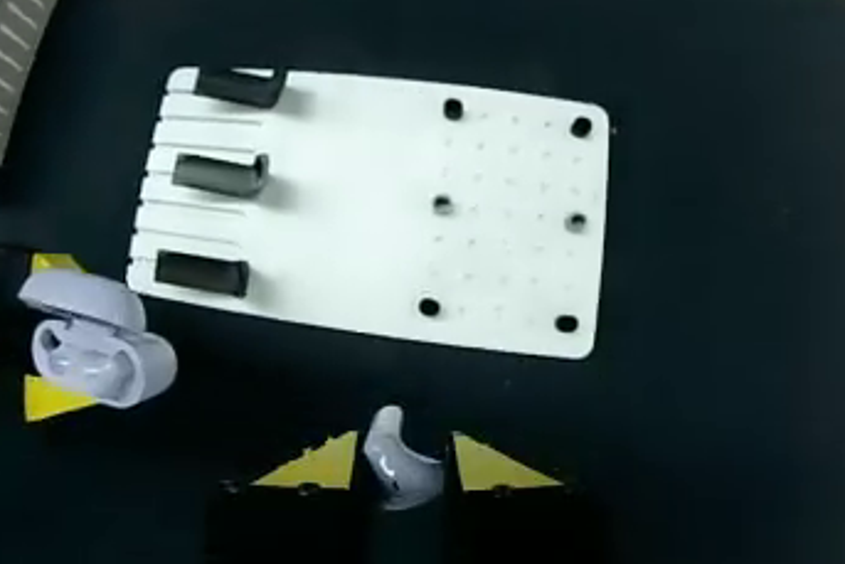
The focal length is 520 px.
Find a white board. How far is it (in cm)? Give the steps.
Pixel: (351, 240)
Endpoints: (358, 332), (388, 80)
Apparent size = √((388 - 358)² + (332 - 80)²) = 254 px
Real size ≈ 15.7 cm
Depth = focal length · real size / apparent size = 520 · 15.7 / 254 = 32.1 cm
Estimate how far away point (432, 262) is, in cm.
30.3
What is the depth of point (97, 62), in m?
0.35
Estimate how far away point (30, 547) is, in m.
0.29
